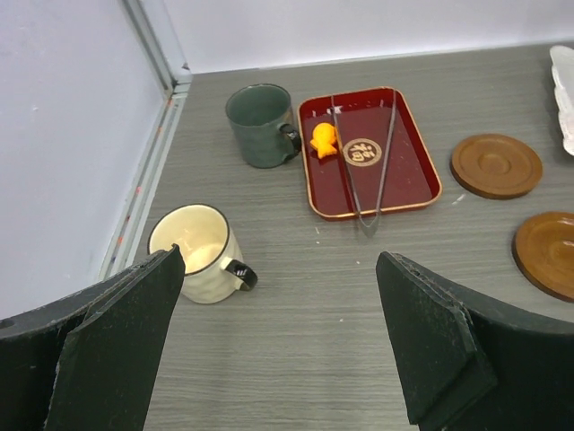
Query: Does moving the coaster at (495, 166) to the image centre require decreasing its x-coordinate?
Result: yes
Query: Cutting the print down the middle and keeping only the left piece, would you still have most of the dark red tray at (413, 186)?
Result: no
